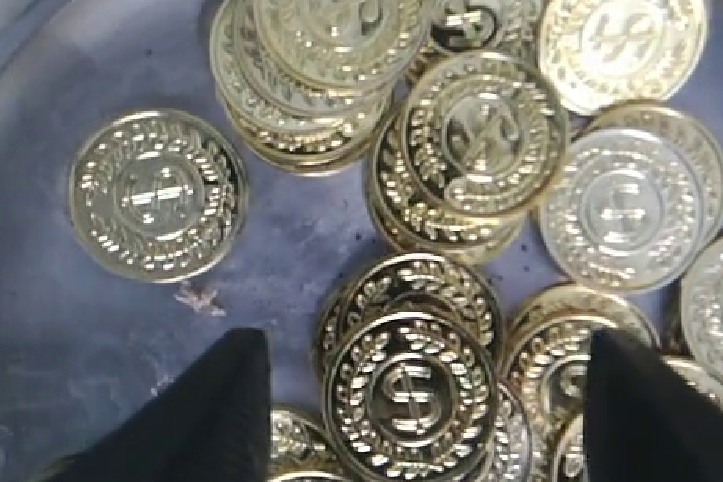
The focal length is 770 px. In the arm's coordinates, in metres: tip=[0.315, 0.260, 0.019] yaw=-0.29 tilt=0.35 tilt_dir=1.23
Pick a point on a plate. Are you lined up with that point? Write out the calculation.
Plate: at (35, 295)
Where the gripper would land: (425, 338)
Error right in the picture ≈ -0.076 m
Error up in the picture ≈ 0.007 m
Picture right, in the arm's axes = (cos(yaw), sin(yaw)) = (cos(-0.29), sin(-0.29)) = (0.958, -0.286)
Picture up, in the arm's axes = (-sin(yaw), cos(yaw)) = (0.286, 0.958)
Move = error right · picture right + error up · picture up = -0.076 · (0.958, -0.286) + 0.007 · (0.286, 0.958) = (-0.071, 0.028) m
Target = tip + move = (0.315, 0.260) + (-0.071, 0.028) = (0.244, 0.288) m
Length of the move = √((-0.071)² + 0.028²) = 0.076 m
Lined up (within 0.02 m)? 0.076 ≥ 0.02, so no
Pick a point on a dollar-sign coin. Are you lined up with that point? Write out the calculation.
Dollar-sign coin: at (413, 399)
Where the gripper would land: (425, 338)
Error right in the picture ≈ -0.003 m
Error up in the picture ≈ -0.012 m
Picture right, in the arm's axes = (cos(yaw), sin(yaw)) = (cos(-0.29), sin(-0.29)) = (0.958, -0.286)
Picture up, in the arm's axes = (-sin(yaw), cos(yaw)) = (0.286, 0.958)
Move = error right · picture right + error up · picture up = -0.003 · (0.958, -0.286) + (-0.012) · (0.286, 0.958) = (-0.006, -0.011) m
Target = tip + move = (0.315, 0.260) + (-0.006, -0.011) = (0.309, 0.249) m
Length of the move = √((-0.006)² + (-0.011)²) = 0.013 m
Lined up (within 0.02 m)? 0.013 < 0.02, so yes
